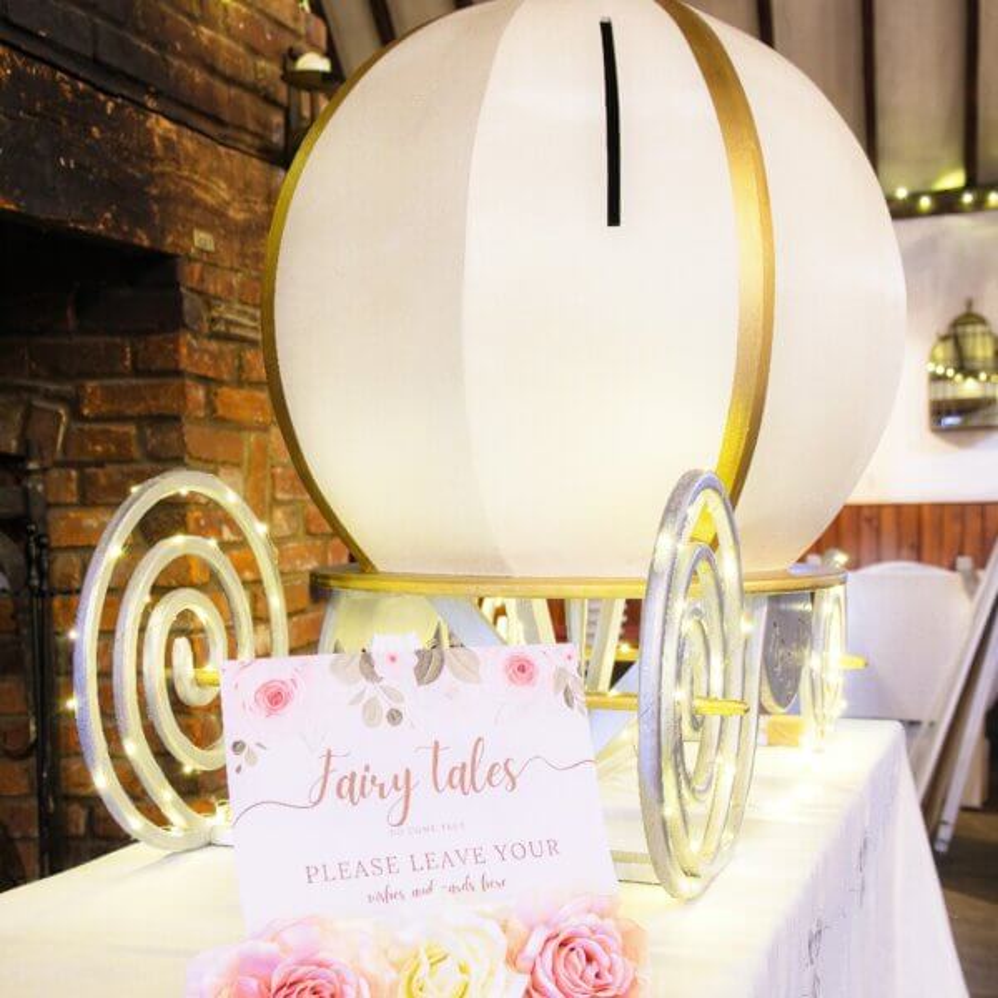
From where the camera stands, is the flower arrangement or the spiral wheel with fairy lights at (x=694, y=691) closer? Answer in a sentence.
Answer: The flower arrangement is in front.
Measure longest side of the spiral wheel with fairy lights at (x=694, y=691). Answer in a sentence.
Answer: I'd guess 251 mm.
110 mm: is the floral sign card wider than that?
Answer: Yes
